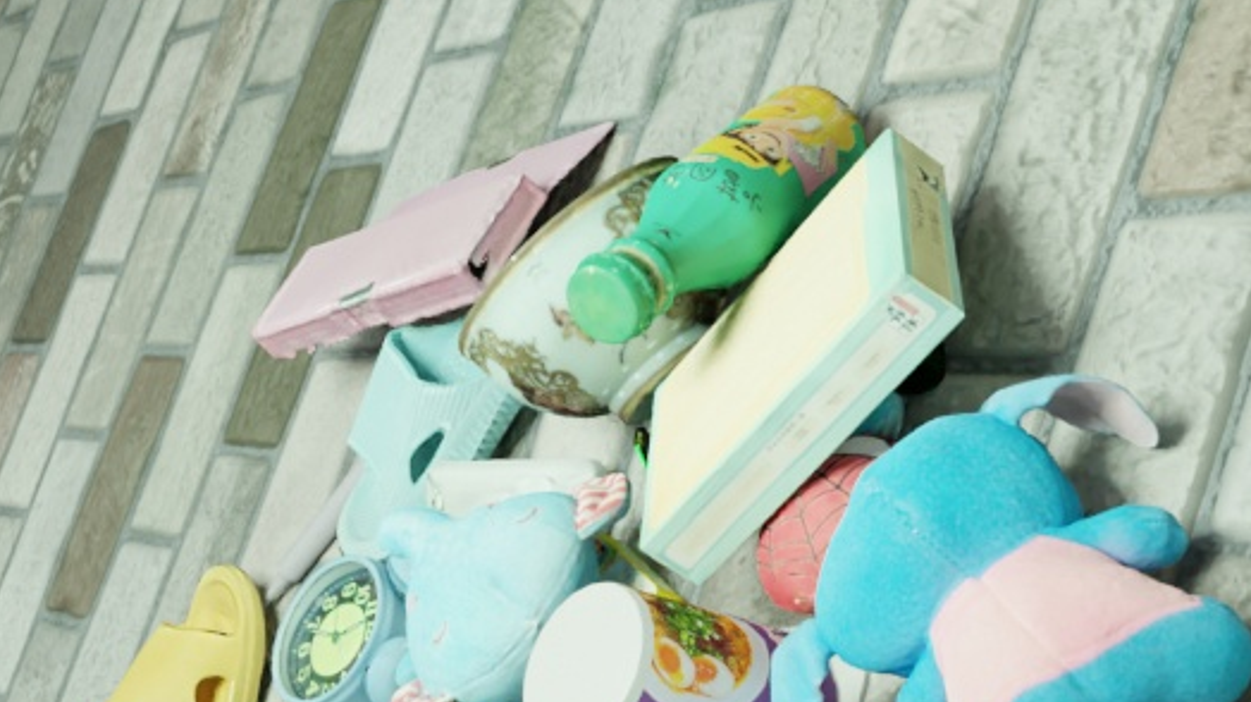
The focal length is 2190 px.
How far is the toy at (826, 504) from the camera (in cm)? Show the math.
Endpoints: (887, 396), (781, 609)
Actual size ≈ 11.4 cm
Size in pixels = √((887 - 781)² + (609 - 396)²) = 238 px
Depth = focal length × actual size / size in pixels = 2190 × 11.4 / 238 = 104.9 cm
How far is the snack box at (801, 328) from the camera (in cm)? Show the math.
Endpoints: (948, 197), (639, 538)
Actual size ≈ 22.1 cm
Size in pixels = √((948 - 639)² + (538 - 197)²) = 460 px
Depth = focal length × actual size / size in pixels = 2190 × 22.1 / 460 = 105.2 cm
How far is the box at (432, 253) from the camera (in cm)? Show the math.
Endpoints: (266, 306), (615, 130)
Actual size ≈ 25.3 cm
Size in pixels = √((615 - 266)² + (306 - 130)²) = 391 px
Depth = focal length × actual size / size in pixels = 2190 × 25.3 / 391 = 141.7 cm
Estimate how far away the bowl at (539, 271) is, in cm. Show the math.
Endpoints: (671, 158), (484, 370)
Actual size ≈ 15.4 cm
Size in pixels = √((671 - 484)² + (370 - 158)²) = 283 px
Depth = focal length × actual size / size in pixels = 2190 × 15.4 / 283 = 119.2 cm
